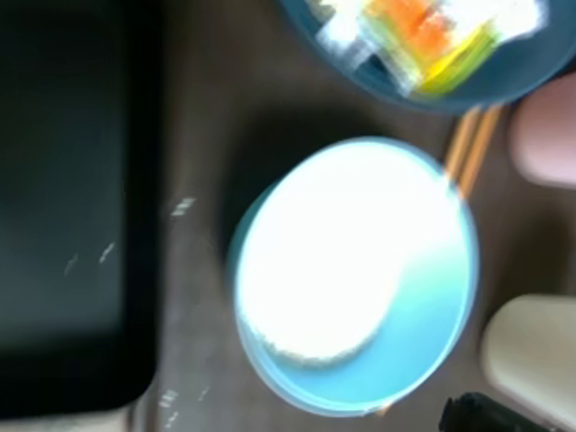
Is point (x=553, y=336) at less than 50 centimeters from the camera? yes
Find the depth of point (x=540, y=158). 32.6 centimeters
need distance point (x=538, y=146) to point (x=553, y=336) 10.4 centimeters
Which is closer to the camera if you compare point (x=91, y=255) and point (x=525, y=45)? point (x=91, y=255)
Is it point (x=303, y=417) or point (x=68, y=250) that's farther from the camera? point (x=303, y=417)
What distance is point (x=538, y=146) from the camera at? 32.3 centimeters
